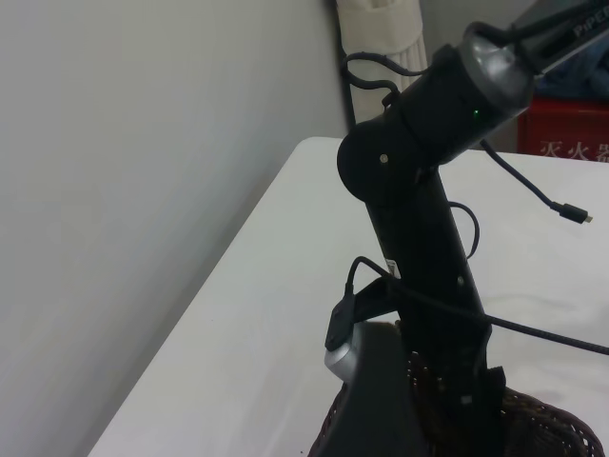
The red crate at (571, 133) farther than pixel (223, 26) by? Answer: 42.6 centimeters
Compared with pixel (200, 424), is pixel (458, 88) farther from the camera? Answer: No
How far away from the viewer does pixel (17, 407) sit? Answer: 68.3 centimeters
